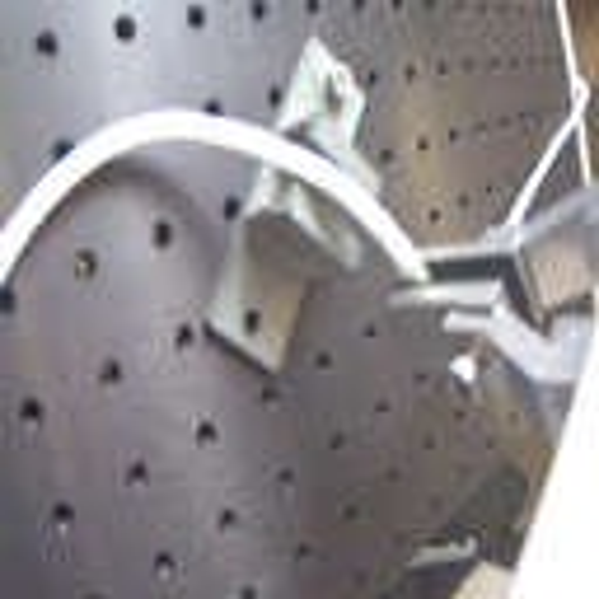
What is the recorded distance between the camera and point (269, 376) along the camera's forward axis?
0.553 ft

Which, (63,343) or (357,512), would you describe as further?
(357,512)

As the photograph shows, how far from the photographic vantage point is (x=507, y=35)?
0.848ft

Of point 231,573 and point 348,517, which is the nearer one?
point 231,573

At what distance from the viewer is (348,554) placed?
192mm

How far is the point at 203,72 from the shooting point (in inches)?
5.93

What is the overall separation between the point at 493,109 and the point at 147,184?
192mm

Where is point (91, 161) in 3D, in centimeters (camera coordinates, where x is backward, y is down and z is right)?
(-12.2, -2.9, -5.7)

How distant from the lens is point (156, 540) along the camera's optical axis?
0.145 m

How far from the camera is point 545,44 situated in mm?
288

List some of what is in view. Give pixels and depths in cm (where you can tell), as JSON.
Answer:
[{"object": "fixture", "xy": [297, 222], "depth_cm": 14.0}, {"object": "cable", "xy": [166, 124]}]

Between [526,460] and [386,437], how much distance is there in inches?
44.62

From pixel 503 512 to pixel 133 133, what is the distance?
1011 millimetres

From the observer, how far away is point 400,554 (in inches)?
8.31

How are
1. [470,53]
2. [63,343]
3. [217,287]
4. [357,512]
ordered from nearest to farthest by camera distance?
[63,343], [217,287], [357,512], [470,53]

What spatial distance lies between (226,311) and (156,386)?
2.8cm

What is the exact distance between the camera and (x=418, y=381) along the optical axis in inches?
8.62

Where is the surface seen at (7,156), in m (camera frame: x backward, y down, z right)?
(-0.117, -0.030, -0.082)
